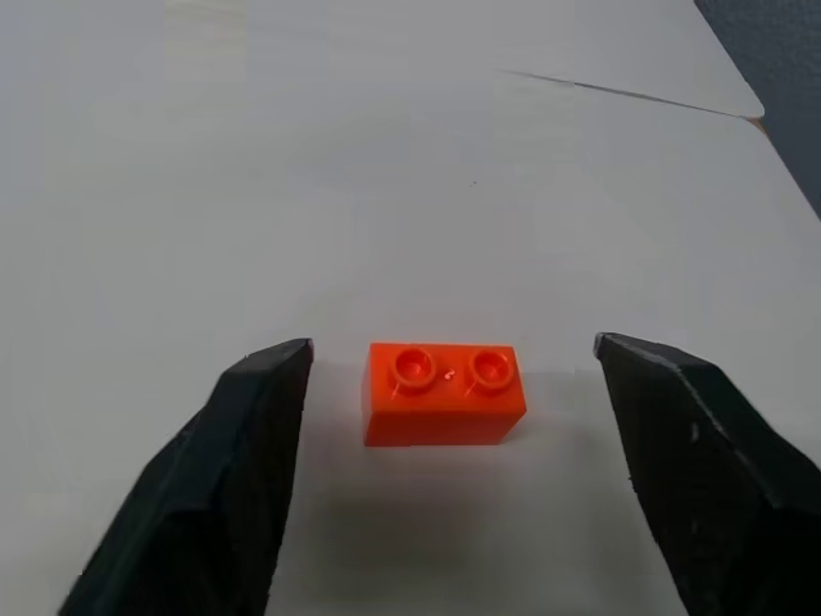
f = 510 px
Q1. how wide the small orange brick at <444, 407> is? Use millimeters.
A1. It measures about 24 mm.

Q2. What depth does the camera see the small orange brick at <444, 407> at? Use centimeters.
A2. The depth is 10.5 cm.

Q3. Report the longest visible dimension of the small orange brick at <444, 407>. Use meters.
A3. 0.034 m end to end.

